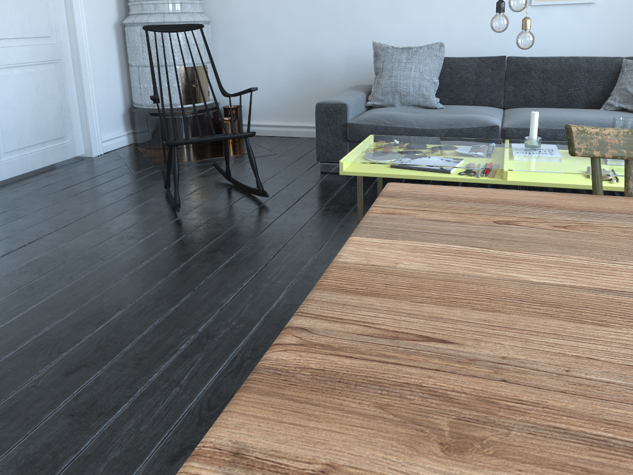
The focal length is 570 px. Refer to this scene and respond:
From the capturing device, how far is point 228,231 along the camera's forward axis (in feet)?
9.38

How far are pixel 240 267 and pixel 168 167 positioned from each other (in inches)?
49.3

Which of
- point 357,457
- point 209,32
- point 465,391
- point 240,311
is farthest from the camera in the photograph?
point 209,32

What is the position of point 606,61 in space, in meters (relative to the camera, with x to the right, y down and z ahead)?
(1.96, -1.18, 3.74)

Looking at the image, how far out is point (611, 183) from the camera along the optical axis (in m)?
2.21

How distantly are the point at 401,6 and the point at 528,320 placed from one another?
427 cm

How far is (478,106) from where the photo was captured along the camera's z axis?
13.0ft

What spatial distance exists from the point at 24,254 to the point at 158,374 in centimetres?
130

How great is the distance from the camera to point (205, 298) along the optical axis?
2193 millimetres

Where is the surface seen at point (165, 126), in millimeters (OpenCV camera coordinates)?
(-903, -660, 3368)

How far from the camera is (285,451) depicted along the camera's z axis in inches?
16.4

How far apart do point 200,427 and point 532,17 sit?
385 cm

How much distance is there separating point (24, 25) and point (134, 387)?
3.17 m

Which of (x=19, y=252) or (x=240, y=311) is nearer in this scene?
(x=240, y=311)

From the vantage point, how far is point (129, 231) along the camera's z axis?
9.48ft

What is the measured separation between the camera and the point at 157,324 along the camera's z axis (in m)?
2.02

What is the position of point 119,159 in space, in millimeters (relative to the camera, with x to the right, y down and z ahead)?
(-1535, -608, 4416)

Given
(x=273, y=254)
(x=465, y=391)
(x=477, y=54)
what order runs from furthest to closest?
1. (x=477, y=54)
2. (x=273, y=254)
3. (x=465, y=391)

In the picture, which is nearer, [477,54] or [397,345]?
[397,345]

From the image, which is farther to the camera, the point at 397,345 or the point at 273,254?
the point at 273,254

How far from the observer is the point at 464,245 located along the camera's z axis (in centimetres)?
75

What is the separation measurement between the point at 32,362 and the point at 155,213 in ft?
4.69

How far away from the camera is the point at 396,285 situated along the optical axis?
65 centimetres
